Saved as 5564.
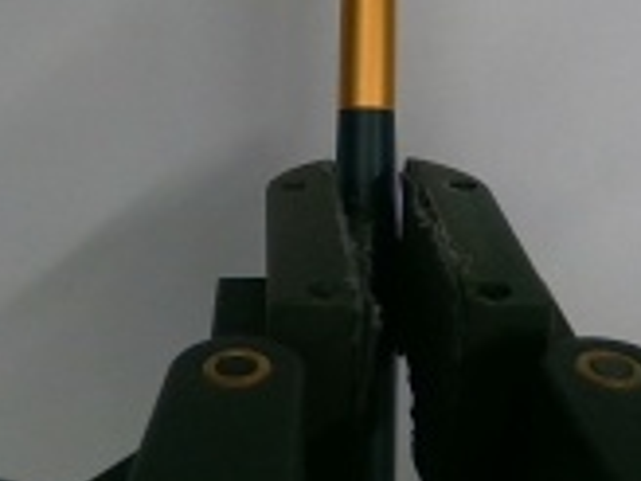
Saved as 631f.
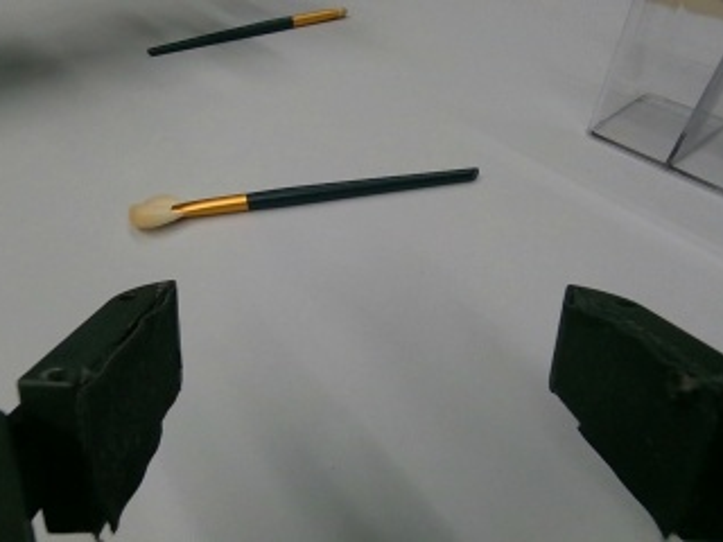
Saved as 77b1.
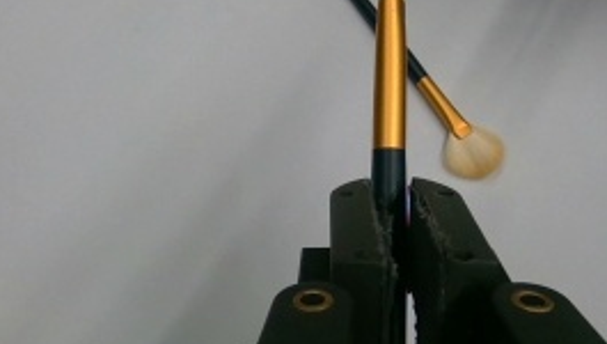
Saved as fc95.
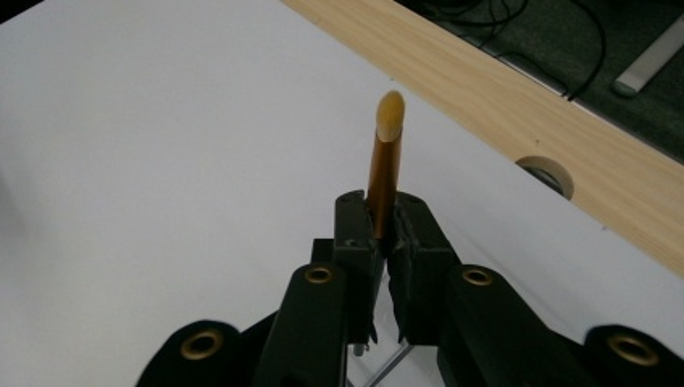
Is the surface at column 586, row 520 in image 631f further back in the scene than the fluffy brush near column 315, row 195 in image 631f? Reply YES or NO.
NO.
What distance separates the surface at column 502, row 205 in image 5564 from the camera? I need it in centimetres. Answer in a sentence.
Measured from the camera, the surface at column 502, row 205 in image 5564 is 13.2cm away.
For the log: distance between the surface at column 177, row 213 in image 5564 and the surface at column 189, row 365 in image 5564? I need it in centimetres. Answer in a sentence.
As the crow flies, the surface at column 177, row 213 in image 5564 to the surface at column 189, row 365 in image 5564 is 6.1cm.
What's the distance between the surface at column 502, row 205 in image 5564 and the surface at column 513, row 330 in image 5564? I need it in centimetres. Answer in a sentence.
Taking depth into account, the surface at column 502, row 205 in image 5564 and the surface at column 513, row 330 in image 5564 are 6.0cm apart.
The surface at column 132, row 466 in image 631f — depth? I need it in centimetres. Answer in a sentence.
The z-distance from the camera to the surface at column 132, row 466 in image 631f is 7.3cm.
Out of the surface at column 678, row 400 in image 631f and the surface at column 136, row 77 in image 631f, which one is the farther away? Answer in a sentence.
Between the surface at column 136, row 77 in image 631f and the surface at column 678, row 400 in image 631f, the one that lies farther from the camera is the surface at column 136, row 77 in image 631f.
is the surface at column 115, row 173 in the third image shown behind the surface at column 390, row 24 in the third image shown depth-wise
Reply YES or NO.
YES.
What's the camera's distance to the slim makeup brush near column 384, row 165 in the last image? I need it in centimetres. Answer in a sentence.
In camera coordinates, the slim makeup brush near column 384, row 165 in the last image has a depth of 8.9cm.
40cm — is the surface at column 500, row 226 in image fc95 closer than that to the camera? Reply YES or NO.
YES.
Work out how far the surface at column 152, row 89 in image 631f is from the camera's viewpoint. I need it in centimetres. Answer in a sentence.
The surface at column 152, row 89 in image 631f appears at a camera distance of 30.9cm.
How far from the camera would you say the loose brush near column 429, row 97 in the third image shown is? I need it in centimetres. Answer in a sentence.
The loose brush near column 429, row 97 in the third image shown lies at roughly 22.8cm from the camera.
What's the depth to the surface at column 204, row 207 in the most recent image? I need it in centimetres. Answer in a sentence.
In camera coordinates, the surface at column 204, row 207 in the most recent image has a depth of 27.6cm.
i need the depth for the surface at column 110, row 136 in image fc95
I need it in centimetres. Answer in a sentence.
The distance between the lens and the surface at column 110, row 136 in image fc95 is 32.3cm.
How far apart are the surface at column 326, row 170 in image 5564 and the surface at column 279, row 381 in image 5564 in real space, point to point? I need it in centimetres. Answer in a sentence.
distance from the surface at column 326, row 170 in image 5564 to the surface at column 279, row 381 in image 5564 is roughly 3.3cm
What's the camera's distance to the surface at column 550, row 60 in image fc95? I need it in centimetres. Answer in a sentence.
From where the picture was taken, the surface at column 550, row 60 in image fc95 is about 115.0cm away.
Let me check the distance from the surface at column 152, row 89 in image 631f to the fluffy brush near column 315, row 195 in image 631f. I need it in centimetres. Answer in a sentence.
In the real scene, the surface at column 152, row 89 in image 631f and the fluffy brush near column 315, row 195 in image 631f are separated by 16.7cm, point to point.
